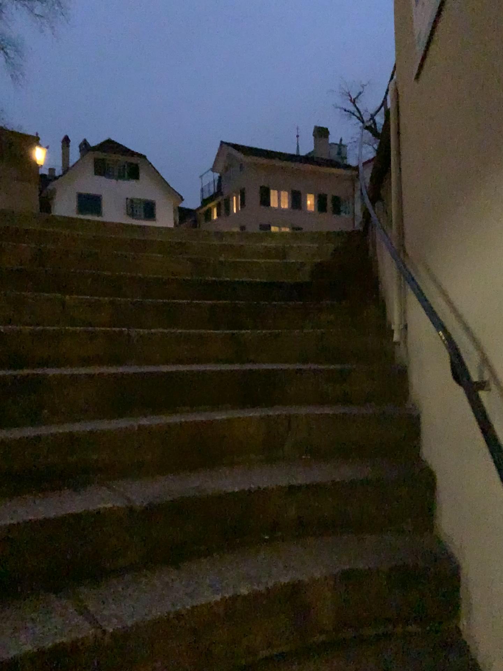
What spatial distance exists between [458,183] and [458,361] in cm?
51

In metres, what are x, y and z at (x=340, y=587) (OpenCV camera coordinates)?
(0.24, 0.70, 1.50)

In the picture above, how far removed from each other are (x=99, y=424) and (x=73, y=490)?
0.35m

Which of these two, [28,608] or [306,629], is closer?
[28,608]

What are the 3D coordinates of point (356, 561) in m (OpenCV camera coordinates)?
(0.29, 0.64, 1.54)

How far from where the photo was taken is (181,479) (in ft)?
5.73

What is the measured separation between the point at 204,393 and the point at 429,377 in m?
0.91

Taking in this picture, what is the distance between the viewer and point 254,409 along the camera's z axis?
2.22 meters

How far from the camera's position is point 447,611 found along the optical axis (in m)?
1.52

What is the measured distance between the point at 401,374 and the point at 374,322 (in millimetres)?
571

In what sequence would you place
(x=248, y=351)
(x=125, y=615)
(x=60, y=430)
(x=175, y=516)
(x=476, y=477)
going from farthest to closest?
(x=248, y=351) → (x=60, y=430) → (x=175, y=516) → (x=476, y=477) → (x=125, y=615)

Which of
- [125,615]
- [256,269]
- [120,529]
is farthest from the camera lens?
[256,269]

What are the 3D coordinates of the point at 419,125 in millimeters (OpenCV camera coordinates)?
(601, -720, 1982)

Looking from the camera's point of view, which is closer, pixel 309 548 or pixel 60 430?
pixel 309 548

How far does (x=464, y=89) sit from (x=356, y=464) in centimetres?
123

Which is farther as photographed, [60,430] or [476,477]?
[60,430]

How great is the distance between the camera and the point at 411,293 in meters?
2.26

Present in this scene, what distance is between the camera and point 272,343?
277 centimetres

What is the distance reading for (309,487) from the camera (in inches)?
72.8

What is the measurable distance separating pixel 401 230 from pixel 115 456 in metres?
1.45

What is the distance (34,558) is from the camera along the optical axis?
1.40 m

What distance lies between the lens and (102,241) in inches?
142

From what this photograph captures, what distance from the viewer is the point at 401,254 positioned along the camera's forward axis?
2.36m
